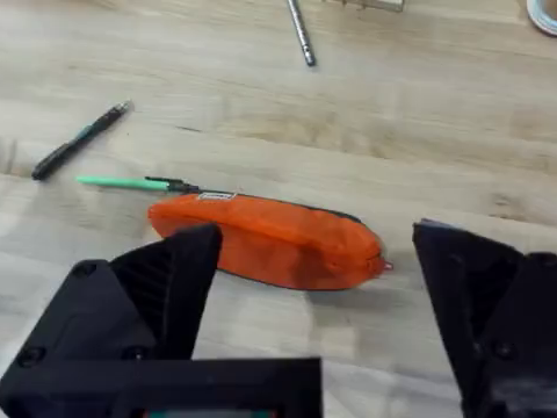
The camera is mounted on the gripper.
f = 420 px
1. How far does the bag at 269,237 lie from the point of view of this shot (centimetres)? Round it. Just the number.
38
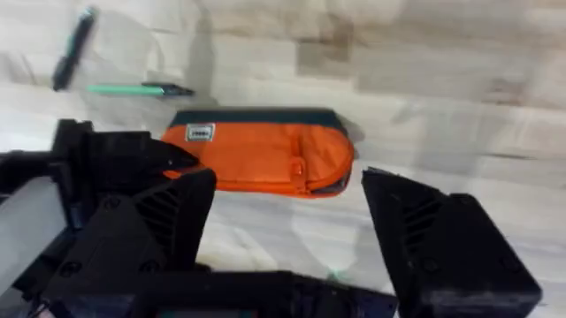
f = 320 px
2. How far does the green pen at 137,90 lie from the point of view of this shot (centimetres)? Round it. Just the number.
41
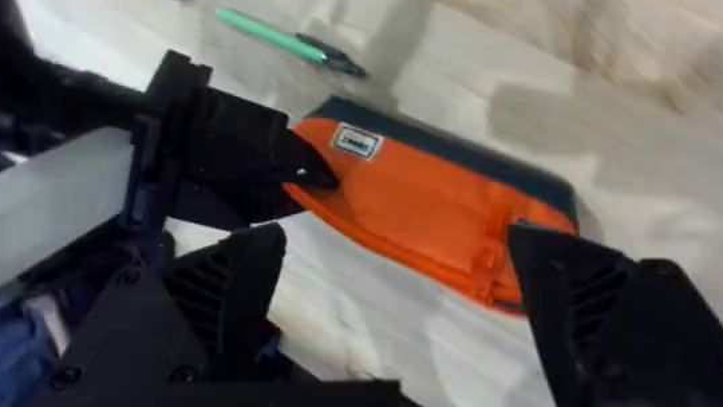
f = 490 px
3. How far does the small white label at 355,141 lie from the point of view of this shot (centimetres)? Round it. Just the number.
36
